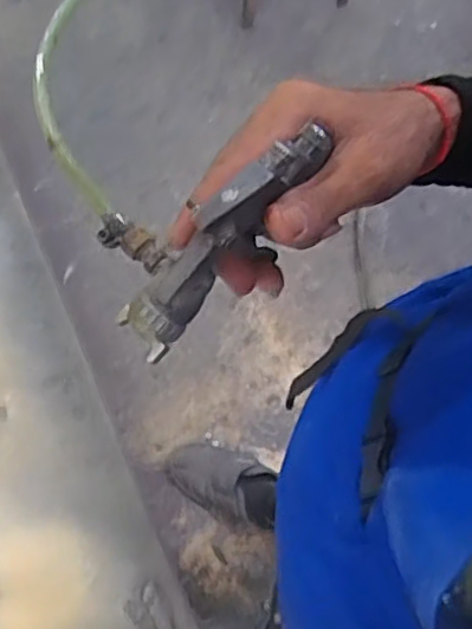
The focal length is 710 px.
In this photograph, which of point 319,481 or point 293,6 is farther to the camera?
point 293,6

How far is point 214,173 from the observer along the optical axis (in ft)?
1.100

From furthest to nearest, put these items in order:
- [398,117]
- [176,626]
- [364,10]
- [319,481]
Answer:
[364,10] > [176,626] > [319,481] > [398,117]

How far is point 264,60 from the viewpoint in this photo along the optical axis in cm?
180.3

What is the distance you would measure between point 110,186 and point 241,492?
2.494ft

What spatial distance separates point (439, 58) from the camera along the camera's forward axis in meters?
1.843

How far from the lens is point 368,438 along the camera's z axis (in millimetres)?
465

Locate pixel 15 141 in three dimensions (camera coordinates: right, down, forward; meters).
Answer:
(-0.492, -0.387, 1.500)

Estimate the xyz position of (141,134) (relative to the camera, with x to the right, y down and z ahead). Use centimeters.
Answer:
(-23.3, -43.9, 167.7)

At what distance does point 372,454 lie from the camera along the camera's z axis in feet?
1.489

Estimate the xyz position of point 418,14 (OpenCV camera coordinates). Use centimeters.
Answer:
(44.4, -75.3, 181.2)

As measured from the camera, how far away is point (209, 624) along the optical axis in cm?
129.0

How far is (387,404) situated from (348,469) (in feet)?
0.166

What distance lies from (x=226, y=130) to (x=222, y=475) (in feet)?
2.845

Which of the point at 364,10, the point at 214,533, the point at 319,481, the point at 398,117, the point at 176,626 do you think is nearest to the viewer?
the point at 398,117

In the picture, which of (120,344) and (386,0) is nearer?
(120,344)

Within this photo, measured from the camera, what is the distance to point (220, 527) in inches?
54.33

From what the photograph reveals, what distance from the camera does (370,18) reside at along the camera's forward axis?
1773 mm

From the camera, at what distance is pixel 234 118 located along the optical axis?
178.2 cm

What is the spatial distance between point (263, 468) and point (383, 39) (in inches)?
43.77

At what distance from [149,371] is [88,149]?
559 millimetres

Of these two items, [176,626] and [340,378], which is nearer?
[340,378]

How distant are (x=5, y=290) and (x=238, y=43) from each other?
1.016 metres
